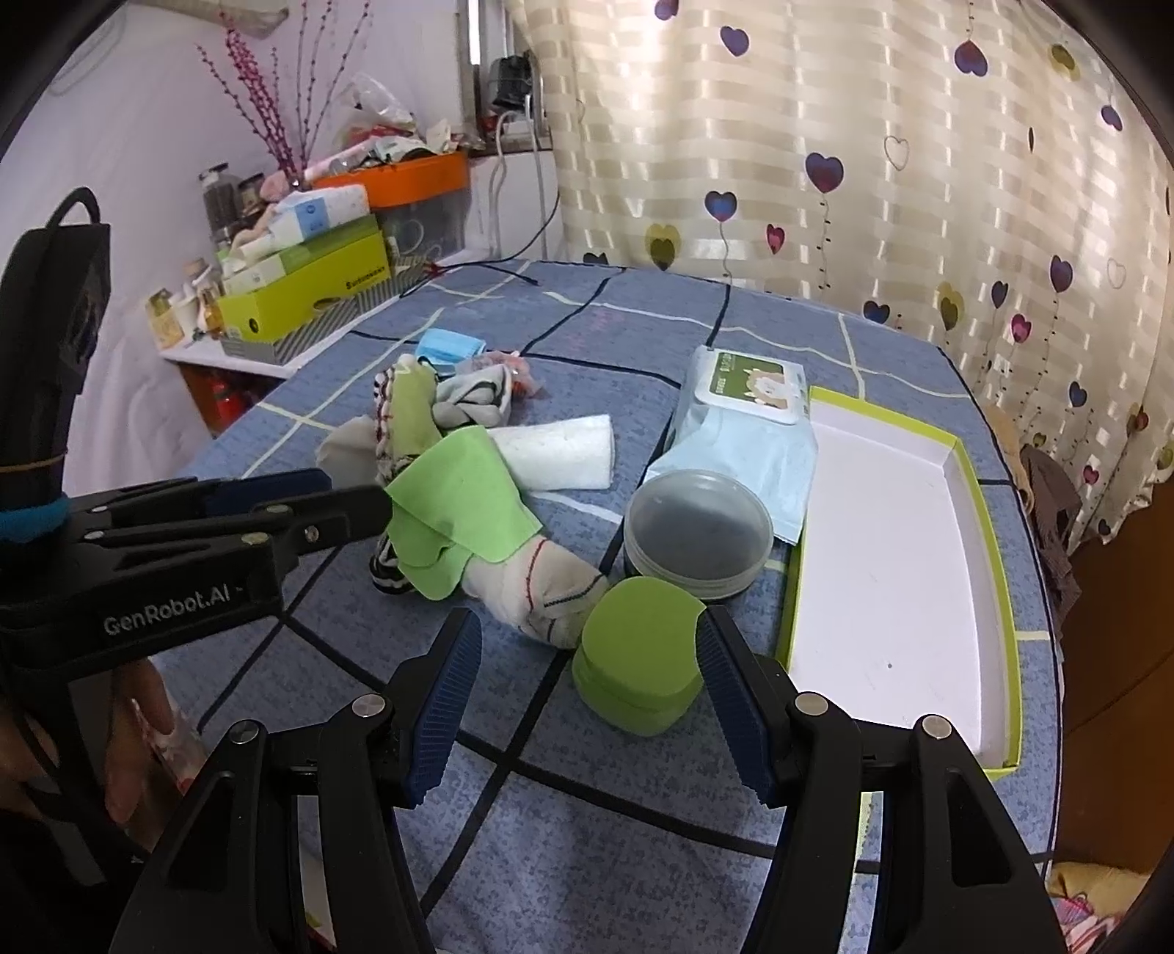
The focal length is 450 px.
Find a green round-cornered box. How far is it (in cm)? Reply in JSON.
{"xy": [639, 676], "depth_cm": 15.3}
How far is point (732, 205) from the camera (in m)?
0.510
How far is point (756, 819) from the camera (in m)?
0.152
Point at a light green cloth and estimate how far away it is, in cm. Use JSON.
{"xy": [463, 507], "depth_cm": 22.4}
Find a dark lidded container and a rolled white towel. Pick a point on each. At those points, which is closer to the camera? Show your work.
Dark lidded container: at (698, 533), depth ~ 20.3 cm
Rolled white towel: at (562, 452), depth ~ 28.1 cm
Depths: 20.3 < 28.1
Closer to the camera: dark lidded container
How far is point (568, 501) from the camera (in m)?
0.291
